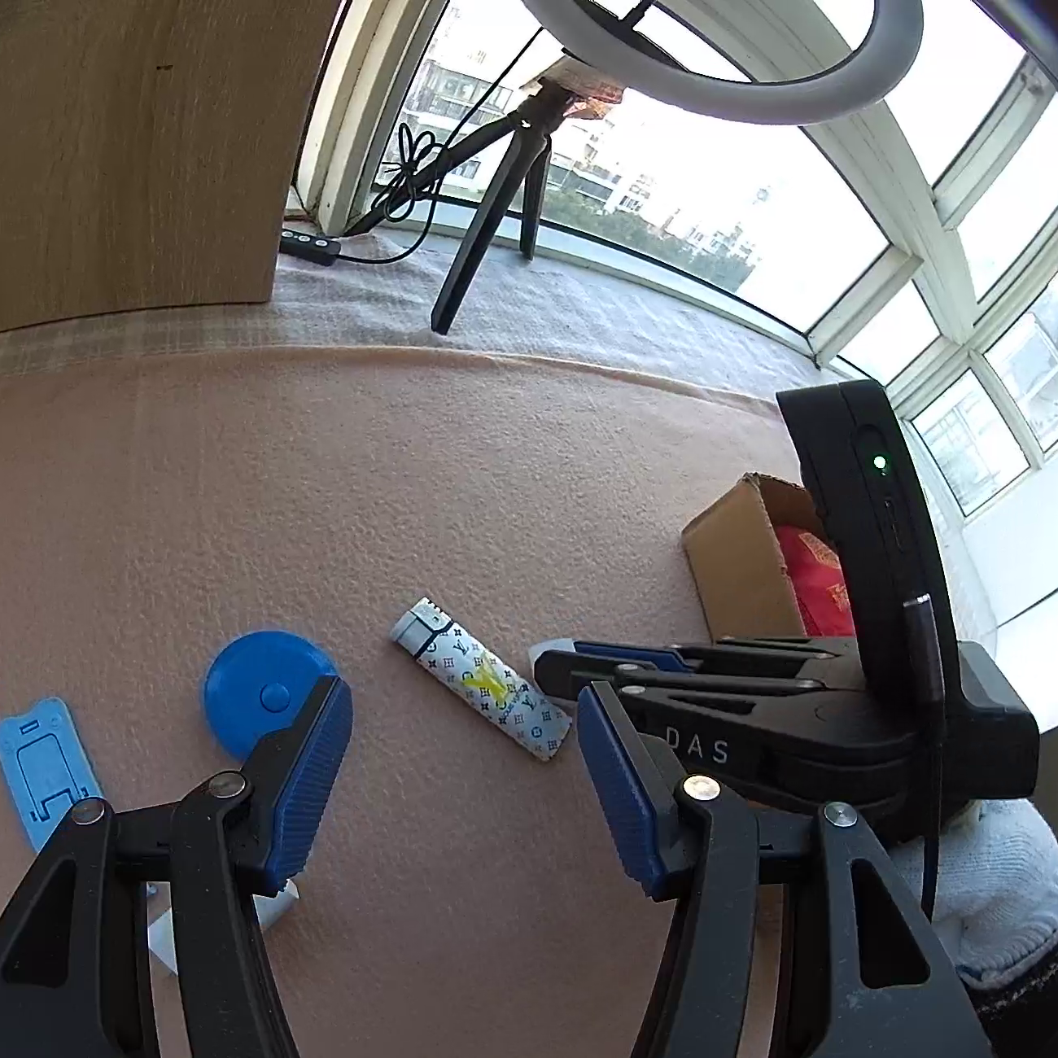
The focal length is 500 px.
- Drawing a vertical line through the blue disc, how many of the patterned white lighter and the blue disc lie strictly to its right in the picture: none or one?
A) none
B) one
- B)
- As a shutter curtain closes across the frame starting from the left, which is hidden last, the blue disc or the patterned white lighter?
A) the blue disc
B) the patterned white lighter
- B)
